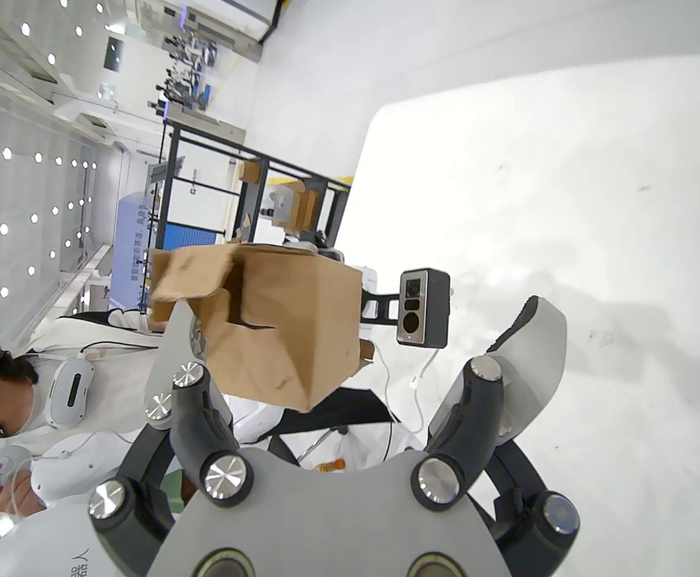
Looking at this photo, is the spot at pixel (396, 3) or the carton at (277, 327) farther from where the picture was taken? Answer: The spot at pixel (396, 3).
Looking at this photo, is the spot at pixel (614, 128) or the spot at pixel (490, 13) farther from where the picture was taken? Answer: The spot at pixel (490, 13).
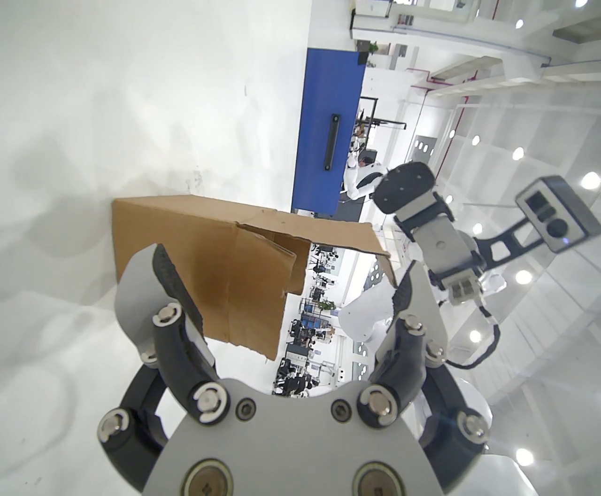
Looking at this photo, is the spot at pixel (90, 127) or the spot at pixel (404, 392) farther from where the picture was taken? Answer: The spot at pixel (90, 127).
Looking at this photo, is the carton at (197, 244) or the spot at pixel (456, 59) farther from where the picture was taken? Answer: The spot at pixel (456, 59).
